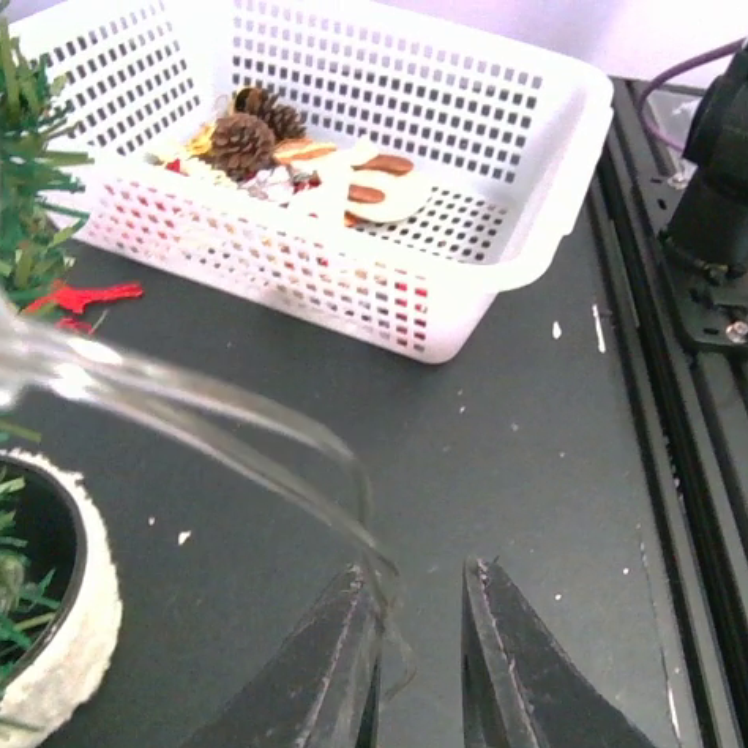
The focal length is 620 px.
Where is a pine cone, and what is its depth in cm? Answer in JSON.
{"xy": [242, 138], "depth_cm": 44.0}
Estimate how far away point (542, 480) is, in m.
0.33
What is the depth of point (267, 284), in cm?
35.5
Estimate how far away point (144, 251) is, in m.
0.38
